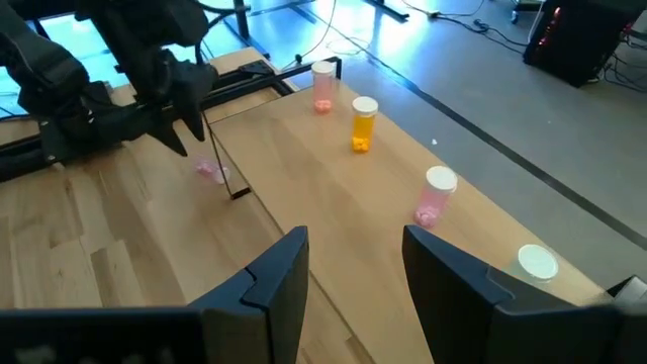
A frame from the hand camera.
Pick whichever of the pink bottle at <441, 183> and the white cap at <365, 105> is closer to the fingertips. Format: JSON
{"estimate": "pink bottle"}
